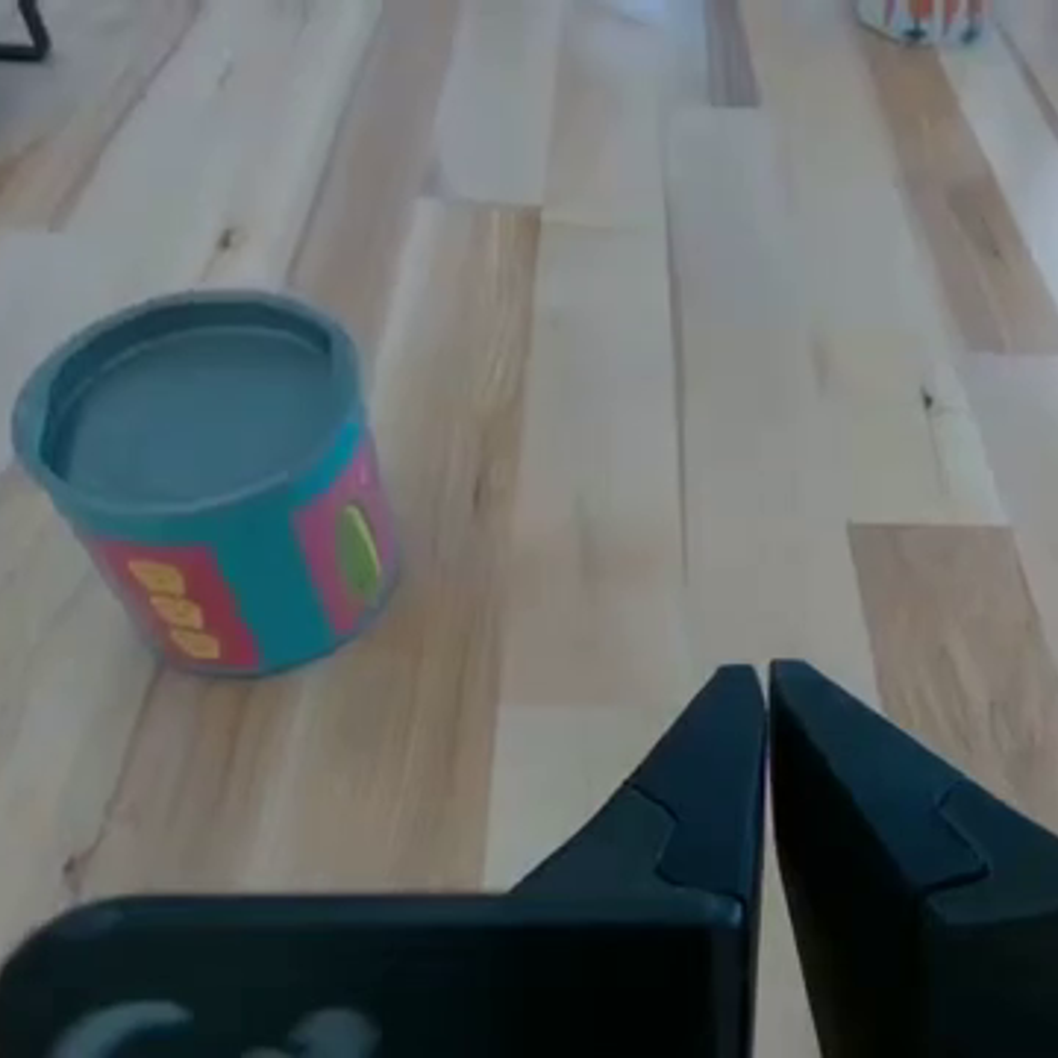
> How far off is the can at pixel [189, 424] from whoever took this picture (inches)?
7.0 inches.
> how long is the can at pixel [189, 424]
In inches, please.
3.1 inches.
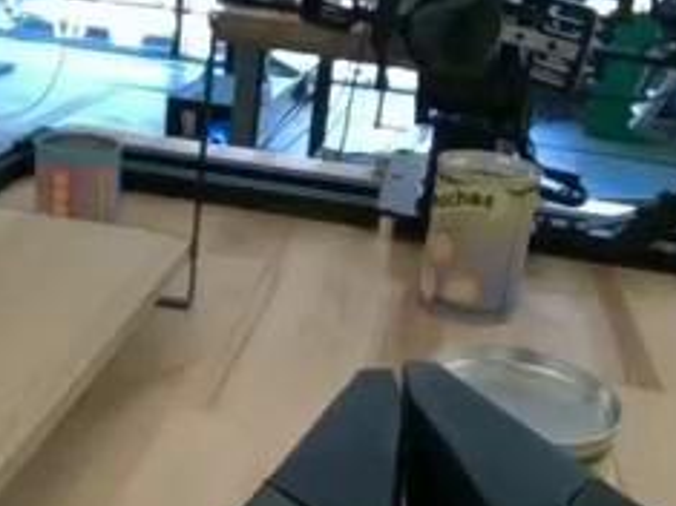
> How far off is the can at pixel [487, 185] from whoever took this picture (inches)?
22.4 inches.
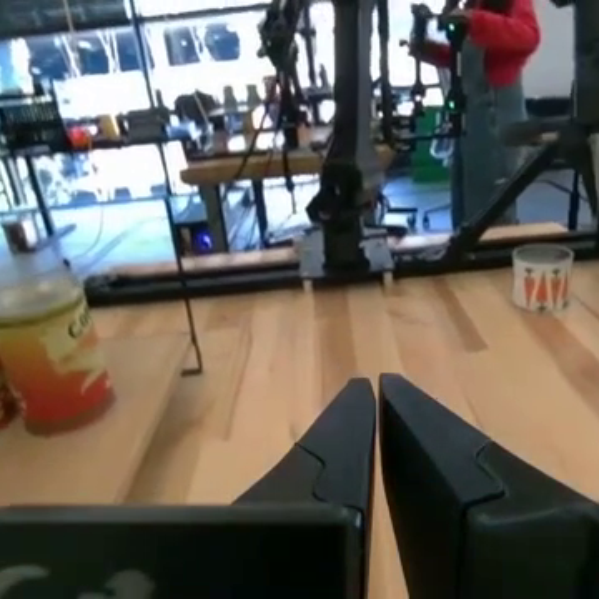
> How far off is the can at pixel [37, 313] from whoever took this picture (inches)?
13.5 inches.
